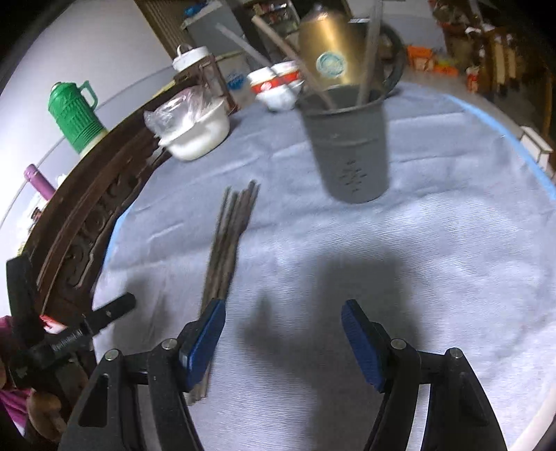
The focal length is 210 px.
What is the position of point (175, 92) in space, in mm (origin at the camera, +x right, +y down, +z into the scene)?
(-394, -568, 573)

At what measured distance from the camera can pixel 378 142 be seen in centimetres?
15.4

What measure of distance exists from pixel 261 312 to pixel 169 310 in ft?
0.387

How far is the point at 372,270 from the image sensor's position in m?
0.161

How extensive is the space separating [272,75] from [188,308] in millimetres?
452

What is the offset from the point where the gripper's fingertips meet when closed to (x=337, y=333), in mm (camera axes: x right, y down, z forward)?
(40, 29, 15)

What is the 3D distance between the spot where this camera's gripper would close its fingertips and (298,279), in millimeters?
54

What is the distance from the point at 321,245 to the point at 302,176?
11.1 cm

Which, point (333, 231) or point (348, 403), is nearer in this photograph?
point (348, 403)

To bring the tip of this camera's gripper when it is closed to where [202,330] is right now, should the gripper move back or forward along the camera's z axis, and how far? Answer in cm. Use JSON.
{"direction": "back", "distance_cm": 4.8}

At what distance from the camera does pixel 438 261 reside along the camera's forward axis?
0.141m

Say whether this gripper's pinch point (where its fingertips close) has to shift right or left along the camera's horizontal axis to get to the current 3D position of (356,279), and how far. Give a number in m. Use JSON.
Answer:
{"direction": "right", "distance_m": 0.059}

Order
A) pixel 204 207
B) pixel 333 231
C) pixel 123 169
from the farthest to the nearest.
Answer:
1. pixel 123 169
2. pixel 204 207
3. pixel 333 231

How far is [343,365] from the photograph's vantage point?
12.9 centimetres

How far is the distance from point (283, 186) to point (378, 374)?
9.26 inches

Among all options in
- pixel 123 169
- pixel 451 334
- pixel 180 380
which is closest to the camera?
pixel 180 380

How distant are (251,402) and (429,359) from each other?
0.133 meters

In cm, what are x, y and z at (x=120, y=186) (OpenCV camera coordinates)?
(-44.6, -16.2, 45.2)

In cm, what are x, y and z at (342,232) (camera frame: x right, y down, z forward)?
(5.6, -1.1, 18.9)

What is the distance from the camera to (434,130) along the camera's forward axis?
8.97 inches

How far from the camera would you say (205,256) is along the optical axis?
0.782ft

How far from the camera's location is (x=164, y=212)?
0.351m

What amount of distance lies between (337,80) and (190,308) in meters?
0.416

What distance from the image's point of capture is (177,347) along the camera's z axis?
0.069 meters

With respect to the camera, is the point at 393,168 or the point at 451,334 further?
the point at 393,168

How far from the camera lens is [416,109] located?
0.907 ft
